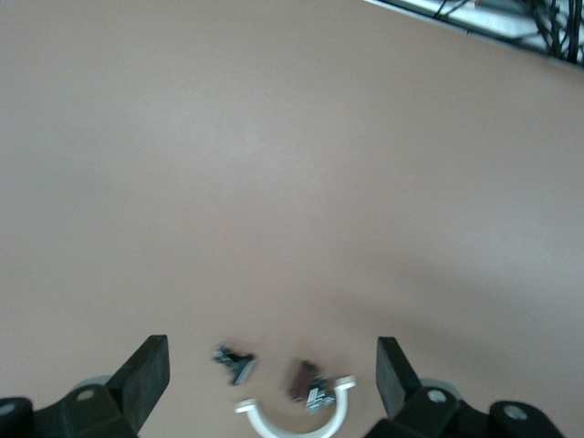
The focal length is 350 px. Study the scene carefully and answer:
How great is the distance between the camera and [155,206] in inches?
23.80

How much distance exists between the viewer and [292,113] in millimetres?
572

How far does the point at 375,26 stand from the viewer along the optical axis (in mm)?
551

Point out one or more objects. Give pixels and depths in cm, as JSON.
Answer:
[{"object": "table", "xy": [272, 380], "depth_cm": 60.2}]

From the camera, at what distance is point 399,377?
11.7 centimetres

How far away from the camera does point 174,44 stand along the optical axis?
0.58 meters

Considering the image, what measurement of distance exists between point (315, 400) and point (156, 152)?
49.1 centimetres

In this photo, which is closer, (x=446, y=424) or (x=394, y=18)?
(x=446, y=424)

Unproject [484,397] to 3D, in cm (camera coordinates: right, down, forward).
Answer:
(30.7, 28.3, 56.8)

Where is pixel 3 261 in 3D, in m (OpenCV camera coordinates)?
(-0.532, 0.070, 0.639)

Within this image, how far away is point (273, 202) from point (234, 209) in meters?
0.07

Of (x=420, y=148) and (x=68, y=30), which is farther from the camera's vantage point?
(x=68, y=30)

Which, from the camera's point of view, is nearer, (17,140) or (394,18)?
(394,18)

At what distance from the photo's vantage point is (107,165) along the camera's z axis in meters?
0.61

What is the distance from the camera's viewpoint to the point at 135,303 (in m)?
0.62

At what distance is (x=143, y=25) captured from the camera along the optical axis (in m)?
0.59

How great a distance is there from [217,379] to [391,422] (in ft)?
1.94

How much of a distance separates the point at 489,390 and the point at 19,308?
830mm
